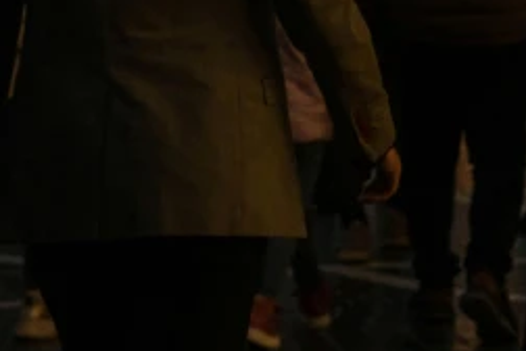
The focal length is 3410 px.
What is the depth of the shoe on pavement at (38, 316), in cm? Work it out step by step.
Edges: (35, 291), (35, 342)
True span: about 16.1 cm
Span in pixels = 342 - 291 = 51 px
Distance from the camera = focal length * true span / span in pixels = 3410 * 16.1 / 51 = 1076.5 cm
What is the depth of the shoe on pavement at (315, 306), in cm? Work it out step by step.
Edges: (321, 282), (321, 330)
True span: about 15.4 cm
Span in pixels = 330 - 282 = 48 px
Distance from the camera = focal length * true span / span in pixels = 3410 * 15.4 / 48 = 1094.0 cm
